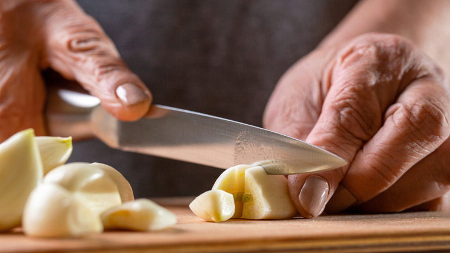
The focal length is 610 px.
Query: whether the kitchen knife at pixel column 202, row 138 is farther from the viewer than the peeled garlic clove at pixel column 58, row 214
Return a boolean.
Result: True
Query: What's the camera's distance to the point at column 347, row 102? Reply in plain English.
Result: Depth: 294 mm.
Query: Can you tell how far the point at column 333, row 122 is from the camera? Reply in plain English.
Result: I'd say 289 mm.
